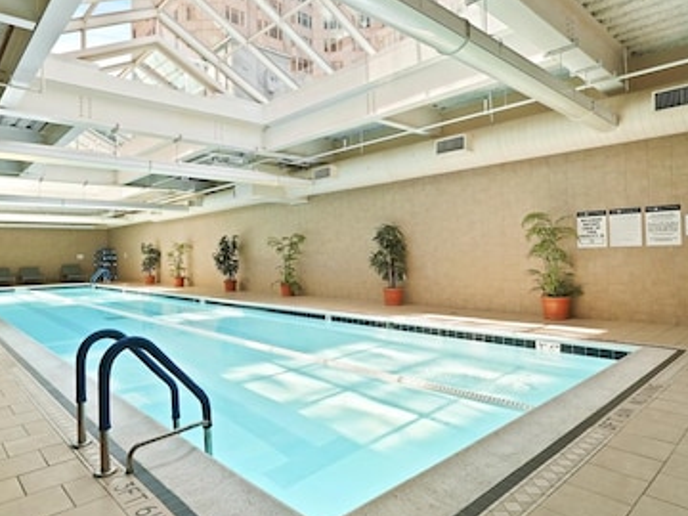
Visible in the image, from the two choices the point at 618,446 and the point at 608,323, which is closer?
the point at 618,446

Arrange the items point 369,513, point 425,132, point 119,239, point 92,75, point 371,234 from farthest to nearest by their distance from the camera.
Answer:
1. point 119,239
2. point 371,234
3. point 425,132
4. point 92,75
5. point 369,513

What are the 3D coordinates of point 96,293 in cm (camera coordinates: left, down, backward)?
(781, 108, -1468)

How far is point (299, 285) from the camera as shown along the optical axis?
10.8 meters

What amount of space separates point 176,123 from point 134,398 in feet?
12.0

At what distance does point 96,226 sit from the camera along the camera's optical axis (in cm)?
1909

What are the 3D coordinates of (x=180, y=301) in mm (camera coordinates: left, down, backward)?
(4069, 1041, -11597)

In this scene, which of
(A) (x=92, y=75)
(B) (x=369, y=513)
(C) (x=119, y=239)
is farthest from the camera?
(C) (x=119, y=239)

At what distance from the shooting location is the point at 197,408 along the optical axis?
4061 millimetres

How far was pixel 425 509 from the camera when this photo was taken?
1.80 metres

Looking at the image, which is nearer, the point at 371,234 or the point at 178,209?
the point at 371,234

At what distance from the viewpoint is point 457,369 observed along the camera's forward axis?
16.1 ft

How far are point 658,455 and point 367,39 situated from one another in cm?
513

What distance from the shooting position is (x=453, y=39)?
3.05 m

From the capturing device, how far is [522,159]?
6.78 meters

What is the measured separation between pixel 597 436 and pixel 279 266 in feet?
31.2

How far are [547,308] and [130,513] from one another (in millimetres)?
5720

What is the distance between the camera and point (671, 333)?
16.8 feet

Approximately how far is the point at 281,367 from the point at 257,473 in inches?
88.3

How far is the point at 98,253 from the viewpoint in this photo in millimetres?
19440

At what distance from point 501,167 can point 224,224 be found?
8.50m

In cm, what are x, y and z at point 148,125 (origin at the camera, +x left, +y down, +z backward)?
(254, -173, -598)

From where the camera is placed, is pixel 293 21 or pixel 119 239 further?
pixel 119 239
